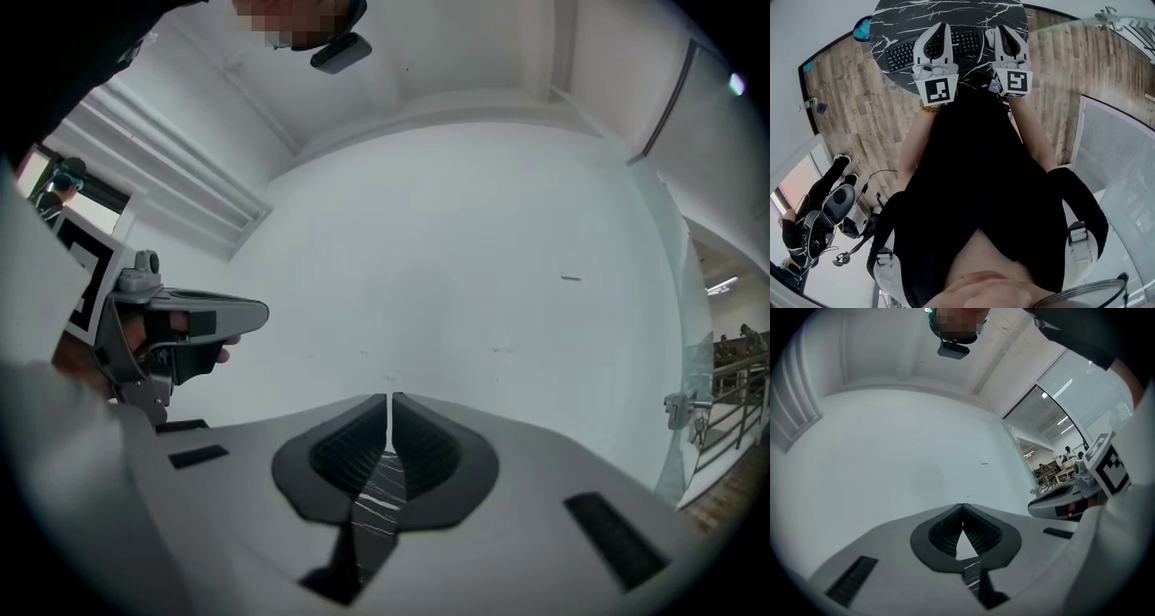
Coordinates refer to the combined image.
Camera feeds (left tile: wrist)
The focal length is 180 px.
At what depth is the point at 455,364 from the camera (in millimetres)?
590

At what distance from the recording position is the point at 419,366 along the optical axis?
0.628 meters

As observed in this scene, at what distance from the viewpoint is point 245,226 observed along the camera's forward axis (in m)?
1.242

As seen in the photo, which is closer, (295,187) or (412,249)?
(412,249)

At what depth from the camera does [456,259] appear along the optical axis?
0.665 metres

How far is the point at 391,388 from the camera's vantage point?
0.639 metres

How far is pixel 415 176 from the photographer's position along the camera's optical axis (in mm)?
810

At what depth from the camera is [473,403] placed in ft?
1.764

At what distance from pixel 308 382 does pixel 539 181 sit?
140.6 centimetres

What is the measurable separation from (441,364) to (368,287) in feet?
1.369

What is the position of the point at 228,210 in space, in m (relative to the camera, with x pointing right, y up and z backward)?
(-1.224, 0.716, -1.043)

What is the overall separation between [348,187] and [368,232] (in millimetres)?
385

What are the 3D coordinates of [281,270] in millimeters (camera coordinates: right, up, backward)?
(-631, 195, -983)

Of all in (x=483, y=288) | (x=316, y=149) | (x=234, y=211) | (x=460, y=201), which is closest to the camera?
(x=483, y=288)

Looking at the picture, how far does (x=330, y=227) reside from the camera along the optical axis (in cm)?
91.8

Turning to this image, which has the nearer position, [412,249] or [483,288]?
[483,288]

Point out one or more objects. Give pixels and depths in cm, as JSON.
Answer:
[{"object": "white wall", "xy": [483, 240], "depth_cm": 64.2}]

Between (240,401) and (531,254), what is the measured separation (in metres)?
1.716
